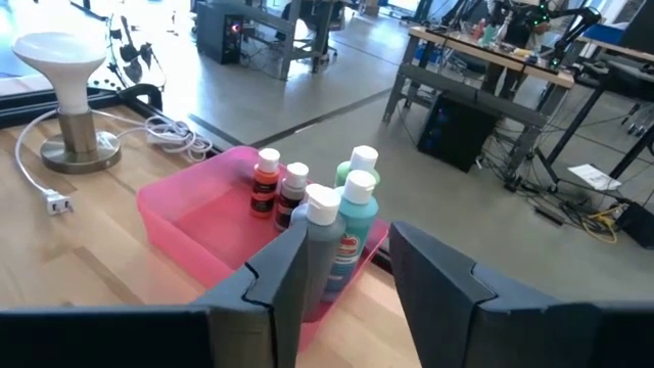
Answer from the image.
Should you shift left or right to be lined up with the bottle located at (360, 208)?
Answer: right
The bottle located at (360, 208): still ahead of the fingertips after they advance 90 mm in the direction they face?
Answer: yep
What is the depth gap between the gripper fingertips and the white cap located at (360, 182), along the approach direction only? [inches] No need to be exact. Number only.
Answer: 8
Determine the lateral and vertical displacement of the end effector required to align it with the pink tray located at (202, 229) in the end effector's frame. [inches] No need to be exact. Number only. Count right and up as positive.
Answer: -7, -6
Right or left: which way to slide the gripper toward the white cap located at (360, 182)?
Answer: right
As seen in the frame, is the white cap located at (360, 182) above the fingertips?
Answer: yep
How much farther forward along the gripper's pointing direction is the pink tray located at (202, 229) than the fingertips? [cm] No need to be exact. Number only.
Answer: 29
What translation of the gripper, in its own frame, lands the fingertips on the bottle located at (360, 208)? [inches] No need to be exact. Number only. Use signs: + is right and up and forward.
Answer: 1, -3, 8
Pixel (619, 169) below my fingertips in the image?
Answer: nope
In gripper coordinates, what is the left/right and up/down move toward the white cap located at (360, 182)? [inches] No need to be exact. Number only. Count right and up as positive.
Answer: 1, -2
